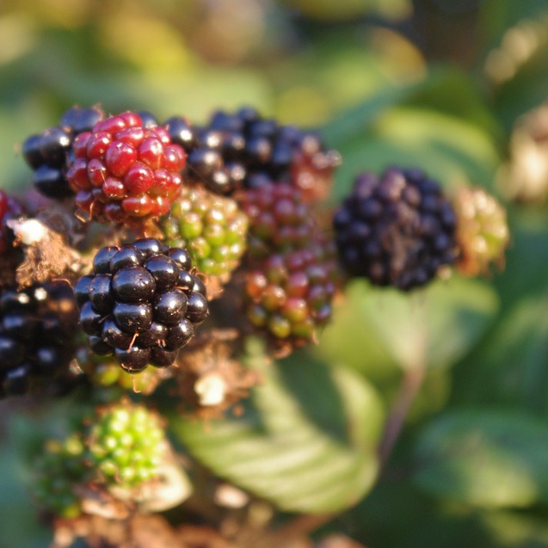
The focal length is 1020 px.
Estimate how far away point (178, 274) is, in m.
0.13
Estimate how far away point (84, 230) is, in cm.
14.7
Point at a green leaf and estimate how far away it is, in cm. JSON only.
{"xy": [295, 436], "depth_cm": 16.3}
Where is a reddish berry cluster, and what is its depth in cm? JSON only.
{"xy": [126, 170], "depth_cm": 13.4}
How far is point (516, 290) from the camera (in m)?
0.20
